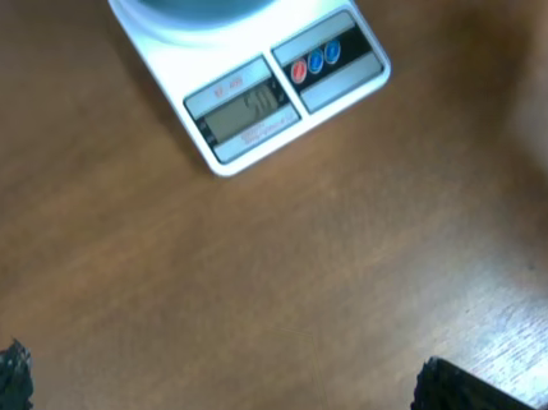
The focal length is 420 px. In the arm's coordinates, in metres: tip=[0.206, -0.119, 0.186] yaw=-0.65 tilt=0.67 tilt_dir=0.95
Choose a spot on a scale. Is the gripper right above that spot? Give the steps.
Scale: at (262, 64)
Going straight down, the gripper lands at: (233, 339)
Error right in the picture ≈ 0.018 m
Error up in the picture ≈ 0.191 m
Picture right, in the arm's axes = (cos(yaw), sin(yaw)) = (cos(-0.65), sin(-0.65)) = (0.796, -0.605)
Picture up, in the arm's axes = (-sin(yaw), cos(yaw)) = (0.605, 0.796)
Move = error right * picture right + error up * picture up = 0.018 * (0.796, -0.605) + 0.191 * (0.605, 0.796) = (0.130, 0.141) m
New position = tip + move = (0.206, -0.119) + (0.130, 0.141) = (0.336, 0.022) m
Distance to move = sqrt(0.130^2 + 0.141^2) = 0.192 m
Lined up (within 0.02 m)? 0.192 >= 0.02, so no
